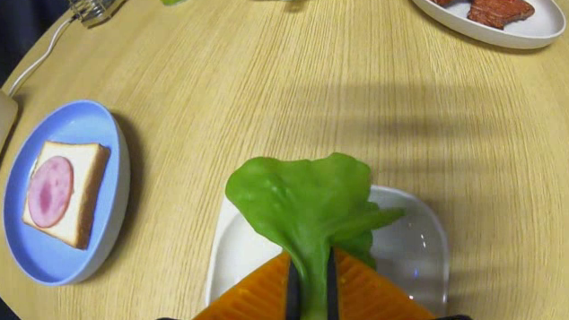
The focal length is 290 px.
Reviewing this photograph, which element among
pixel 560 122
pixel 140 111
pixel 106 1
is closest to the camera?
pixel 560 122

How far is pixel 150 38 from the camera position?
0.333m

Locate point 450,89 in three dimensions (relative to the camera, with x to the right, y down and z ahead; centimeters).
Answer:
(13.2, -6.3, 20.2)

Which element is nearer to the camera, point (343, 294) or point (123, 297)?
point (343, 294)

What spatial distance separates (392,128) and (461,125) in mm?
54

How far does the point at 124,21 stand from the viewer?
1.272 ft

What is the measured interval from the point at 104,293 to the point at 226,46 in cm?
30.0

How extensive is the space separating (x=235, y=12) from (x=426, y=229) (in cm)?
32.9

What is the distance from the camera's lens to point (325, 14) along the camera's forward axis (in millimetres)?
271

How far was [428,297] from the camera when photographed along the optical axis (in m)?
0.144

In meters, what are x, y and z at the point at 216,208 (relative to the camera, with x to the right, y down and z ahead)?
(-0.049, 0.040, 0.206)

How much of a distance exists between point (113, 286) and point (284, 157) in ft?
0.633

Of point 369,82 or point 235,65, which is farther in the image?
point 235,65

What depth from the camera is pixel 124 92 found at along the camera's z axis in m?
0.292

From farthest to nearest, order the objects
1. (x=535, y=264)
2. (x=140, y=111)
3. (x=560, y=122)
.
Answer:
(x=140, y=111)
(x=560, y=122)
(x=535, y=264)

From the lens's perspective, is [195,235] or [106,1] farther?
[106,1]

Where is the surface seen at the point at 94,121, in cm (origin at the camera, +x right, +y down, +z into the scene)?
(-19.4, -3.9, 25.2)

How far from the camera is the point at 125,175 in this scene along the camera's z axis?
0.206 meters

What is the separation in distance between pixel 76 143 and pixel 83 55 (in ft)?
0.872

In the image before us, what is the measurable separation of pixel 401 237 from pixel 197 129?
0.183 m

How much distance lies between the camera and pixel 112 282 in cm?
19.6

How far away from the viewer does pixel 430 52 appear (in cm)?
22.1

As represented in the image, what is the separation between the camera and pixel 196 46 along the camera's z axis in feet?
0.973
